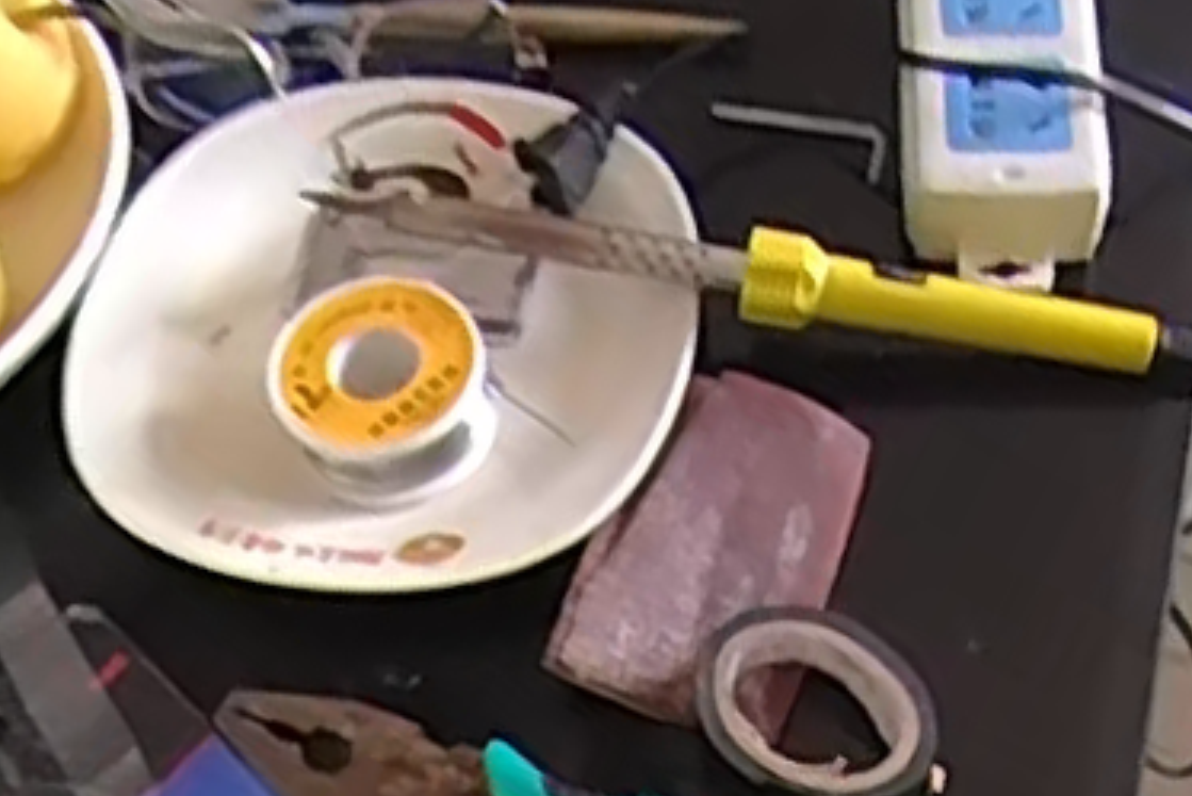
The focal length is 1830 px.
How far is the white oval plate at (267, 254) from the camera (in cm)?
49.1
